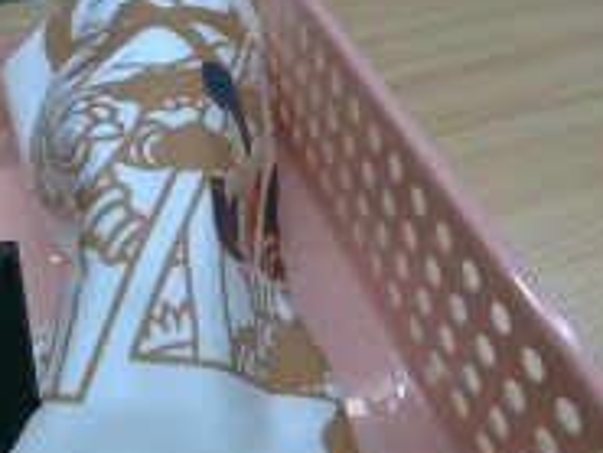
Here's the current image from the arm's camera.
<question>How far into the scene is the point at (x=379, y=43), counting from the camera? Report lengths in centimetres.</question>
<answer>Roughly 38 centimetres from the viewpoint.</answer>
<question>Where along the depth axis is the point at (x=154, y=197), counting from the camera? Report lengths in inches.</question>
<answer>Estimated at 7 inches.</answer>
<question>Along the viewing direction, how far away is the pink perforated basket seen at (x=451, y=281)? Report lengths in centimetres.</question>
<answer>I'd estimate 21 centimetres.</answer>
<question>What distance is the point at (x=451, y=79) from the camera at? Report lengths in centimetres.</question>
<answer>It's about 36 centimetres away.</answer>
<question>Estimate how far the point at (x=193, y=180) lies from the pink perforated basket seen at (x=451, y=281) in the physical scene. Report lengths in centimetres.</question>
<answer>About 8 centimetres apart.</answer>
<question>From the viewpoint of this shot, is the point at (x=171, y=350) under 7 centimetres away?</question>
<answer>no</answer>
